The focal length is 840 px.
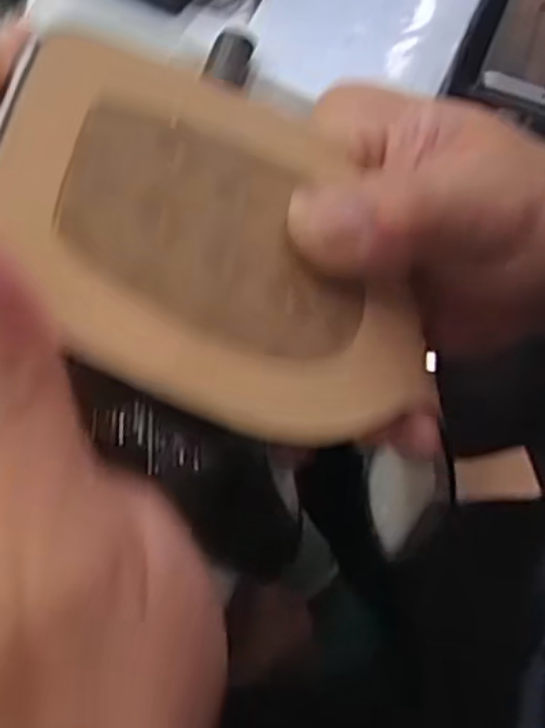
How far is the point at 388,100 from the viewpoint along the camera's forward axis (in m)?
0.242

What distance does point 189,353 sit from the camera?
165mm

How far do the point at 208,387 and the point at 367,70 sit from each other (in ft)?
1.512

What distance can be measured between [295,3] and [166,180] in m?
0.420

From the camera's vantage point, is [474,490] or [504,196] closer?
[504,196]

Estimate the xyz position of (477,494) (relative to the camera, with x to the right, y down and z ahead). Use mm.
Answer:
(71, 44, 312)

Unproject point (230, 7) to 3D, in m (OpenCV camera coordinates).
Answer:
(-0.026, -0.224, 0.504)

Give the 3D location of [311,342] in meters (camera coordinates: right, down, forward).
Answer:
(0.009, -0.005, 0.191)

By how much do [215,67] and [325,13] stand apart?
12.1 cm

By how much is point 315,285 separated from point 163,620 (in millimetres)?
85

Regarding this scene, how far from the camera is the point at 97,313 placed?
0.152 m

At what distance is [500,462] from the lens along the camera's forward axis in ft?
1.043

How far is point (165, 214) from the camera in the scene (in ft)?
0.562

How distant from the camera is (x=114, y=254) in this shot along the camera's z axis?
15.7cm

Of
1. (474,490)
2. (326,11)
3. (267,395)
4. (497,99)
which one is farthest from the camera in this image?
(497,99)

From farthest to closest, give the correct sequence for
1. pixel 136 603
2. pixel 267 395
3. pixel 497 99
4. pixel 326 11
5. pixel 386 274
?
pixel 497 99, pixel 326 11, pixel 386 274, pixel 267 395, pixel 136 603

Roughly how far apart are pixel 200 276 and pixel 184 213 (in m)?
0.014

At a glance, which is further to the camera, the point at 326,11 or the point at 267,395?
the point at 326,11

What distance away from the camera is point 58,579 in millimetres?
133

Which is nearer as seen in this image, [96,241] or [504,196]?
[96,241]

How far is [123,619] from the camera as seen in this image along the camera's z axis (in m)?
0.139

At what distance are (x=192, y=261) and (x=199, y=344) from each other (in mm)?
19

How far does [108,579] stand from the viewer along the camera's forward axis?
0.138 m
